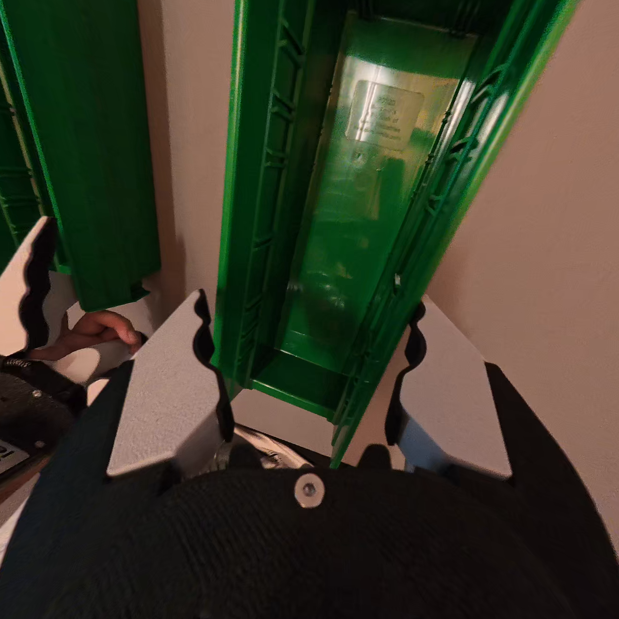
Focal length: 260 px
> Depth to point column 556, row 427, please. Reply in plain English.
Approximately 27.1 centimetres.
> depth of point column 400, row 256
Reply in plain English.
It's about 16.1 centimetres away.
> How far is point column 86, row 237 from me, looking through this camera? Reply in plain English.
It's roughly 20.7 centimetres from the lens.
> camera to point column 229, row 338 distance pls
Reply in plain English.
Estimated at 17.3 centimetres.
